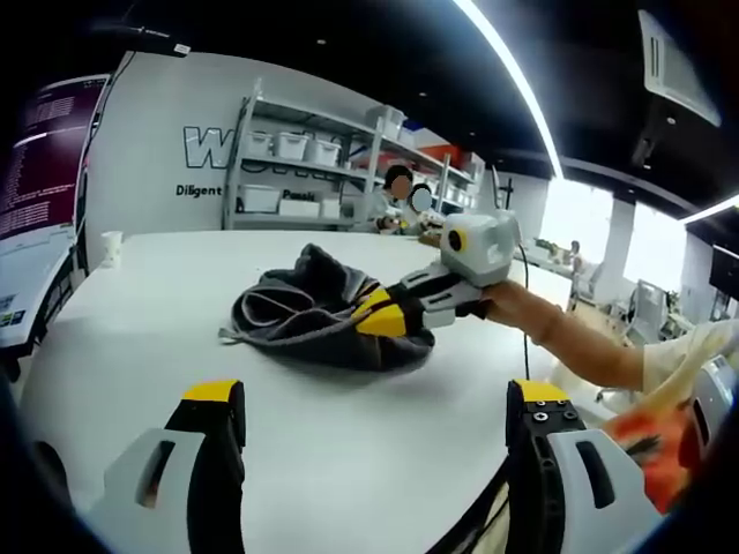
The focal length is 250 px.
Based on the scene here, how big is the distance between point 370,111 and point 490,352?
325.0 cm

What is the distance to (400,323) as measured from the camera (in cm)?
23.4

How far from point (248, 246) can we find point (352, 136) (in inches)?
103.67

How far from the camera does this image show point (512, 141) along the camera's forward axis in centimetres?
368.8

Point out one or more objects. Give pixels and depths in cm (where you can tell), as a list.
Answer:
- dark grey towel (303, 314): 29.2 cm
- white table (116, 346)
- white cup (112, 247)

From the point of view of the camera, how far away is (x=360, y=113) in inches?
112.79

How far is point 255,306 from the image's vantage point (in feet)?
1.025

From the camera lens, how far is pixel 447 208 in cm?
437.4

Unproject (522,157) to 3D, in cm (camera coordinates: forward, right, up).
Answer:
(425.3, 329.1, 263.7)

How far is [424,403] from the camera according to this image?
0.782ft

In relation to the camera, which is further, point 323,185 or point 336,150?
point 323,185

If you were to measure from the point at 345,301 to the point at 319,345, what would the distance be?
0.144 m

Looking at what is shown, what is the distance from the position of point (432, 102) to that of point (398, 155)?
1048 mm

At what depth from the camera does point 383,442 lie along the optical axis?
18.1 centimetres

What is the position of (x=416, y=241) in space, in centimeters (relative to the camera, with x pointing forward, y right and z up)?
(156.0, 27.1, 22.3)

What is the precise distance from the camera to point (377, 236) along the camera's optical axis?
1.477 metres

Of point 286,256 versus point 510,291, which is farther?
point 286,256

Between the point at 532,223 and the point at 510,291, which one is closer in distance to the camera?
the point at 510,291
